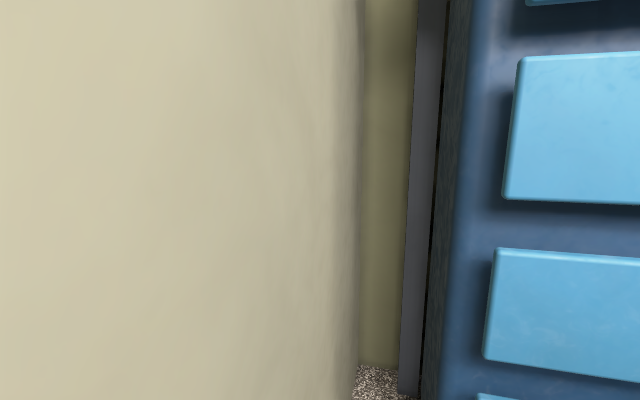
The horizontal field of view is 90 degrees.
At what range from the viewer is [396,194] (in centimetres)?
127.5

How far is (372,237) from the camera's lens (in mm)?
1341

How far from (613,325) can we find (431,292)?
0.514 meters

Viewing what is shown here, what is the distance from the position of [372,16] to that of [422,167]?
568mm

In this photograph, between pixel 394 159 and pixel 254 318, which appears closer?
pixel 254 318

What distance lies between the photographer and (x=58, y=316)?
0.154m

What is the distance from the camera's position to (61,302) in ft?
0.507

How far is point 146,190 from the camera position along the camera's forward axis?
203mm

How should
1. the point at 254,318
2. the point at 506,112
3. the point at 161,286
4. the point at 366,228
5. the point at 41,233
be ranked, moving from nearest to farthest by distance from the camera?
the point at 41,233
the point at 161,286
the point at 254,318
the point at 506,112
the point at 366,228

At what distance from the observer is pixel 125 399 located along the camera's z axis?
0.195 meters

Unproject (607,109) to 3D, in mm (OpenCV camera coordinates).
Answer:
(472, -148, 530)

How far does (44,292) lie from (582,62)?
0.718 metres

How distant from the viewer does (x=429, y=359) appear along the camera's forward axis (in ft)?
3.415

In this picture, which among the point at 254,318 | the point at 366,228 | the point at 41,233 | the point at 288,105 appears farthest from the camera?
the point at 366,228

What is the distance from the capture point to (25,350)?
0.140 m

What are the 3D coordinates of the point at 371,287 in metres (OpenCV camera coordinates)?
(0.222, 0.377, 1.394)

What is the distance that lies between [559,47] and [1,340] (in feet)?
2.640

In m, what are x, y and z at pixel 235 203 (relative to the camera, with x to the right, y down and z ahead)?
(-0.082, 0.003, 0.313)

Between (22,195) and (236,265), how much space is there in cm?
20.1

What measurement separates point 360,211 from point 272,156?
941 mm

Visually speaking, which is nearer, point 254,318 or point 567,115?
point 254,318

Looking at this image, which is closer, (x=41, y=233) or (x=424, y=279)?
(x=41, y=233)

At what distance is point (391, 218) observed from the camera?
1.302 meters
